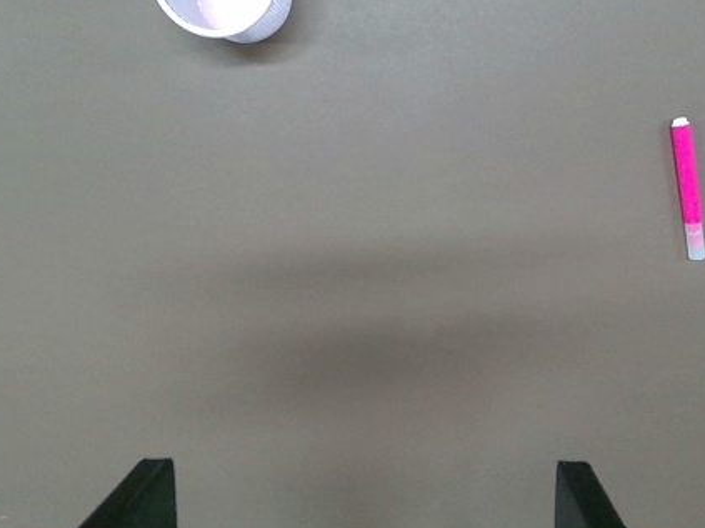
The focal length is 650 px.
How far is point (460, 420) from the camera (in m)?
0.630
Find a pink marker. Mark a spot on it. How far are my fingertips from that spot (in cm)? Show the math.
Where the fingertips would meet: at (368, 476), depth ≈ 16.4 cm
Pink marker: at (679, 129), depth ≈ 56.9 cm
Forward = object depth − fingertip depth = 56.9 − 16.4 = 40.5 cm
Right of the fingertips ≈ 25.0 cm
Down from the fingertips ≈ -15.3 cm
Total distance = √(forward² + right² + down²) = √(40.5² + 25.0² + (-15.3)²) = 50.0 cm
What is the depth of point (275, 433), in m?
0.627
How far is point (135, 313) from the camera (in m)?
0.597
